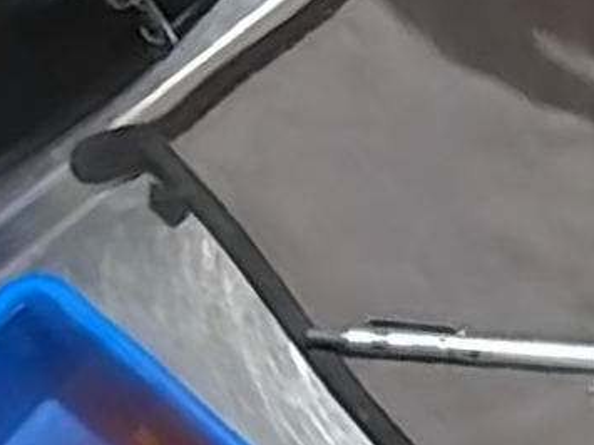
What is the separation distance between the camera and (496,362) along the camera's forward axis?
39.9 centimetres

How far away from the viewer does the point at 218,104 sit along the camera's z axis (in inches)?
17.01

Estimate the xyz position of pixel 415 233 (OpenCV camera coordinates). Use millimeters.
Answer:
(39, 3, 411)

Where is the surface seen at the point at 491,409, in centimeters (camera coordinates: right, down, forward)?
(6.2, 5.9, 39.8)

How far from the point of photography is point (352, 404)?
0.402 metres

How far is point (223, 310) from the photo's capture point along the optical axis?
0.419 meters

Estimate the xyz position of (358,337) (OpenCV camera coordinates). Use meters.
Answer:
(0.020, 0.036, 0.402)

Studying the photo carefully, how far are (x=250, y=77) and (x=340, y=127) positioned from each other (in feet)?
0.117

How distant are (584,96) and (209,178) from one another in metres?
0.128

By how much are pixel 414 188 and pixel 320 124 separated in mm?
39

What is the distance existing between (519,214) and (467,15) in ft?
0.236

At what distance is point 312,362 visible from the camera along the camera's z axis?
0.408 m

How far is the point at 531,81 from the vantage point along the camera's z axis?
42.2 cm

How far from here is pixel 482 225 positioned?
40.9cm

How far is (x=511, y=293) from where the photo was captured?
1.321ft

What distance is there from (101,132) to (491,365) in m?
0.151

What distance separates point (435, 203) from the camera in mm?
413
